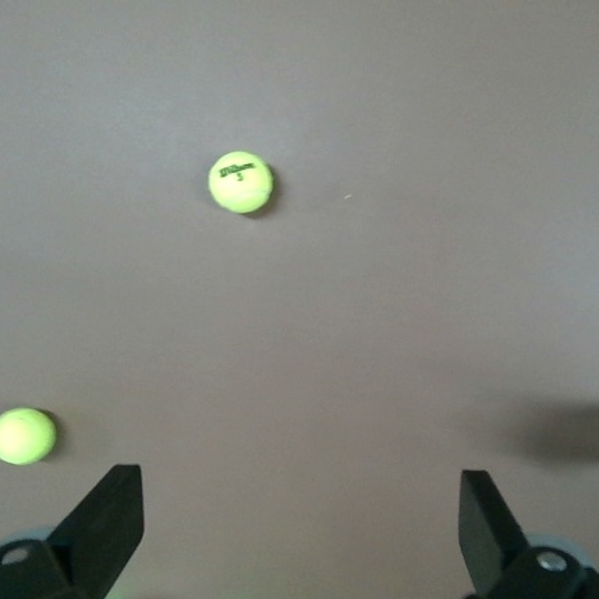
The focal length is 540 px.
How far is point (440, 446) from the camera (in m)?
0.66
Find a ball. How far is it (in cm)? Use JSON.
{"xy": [240, 177], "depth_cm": 59.2}
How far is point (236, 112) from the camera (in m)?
0.64
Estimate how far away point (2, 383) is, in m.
0.70
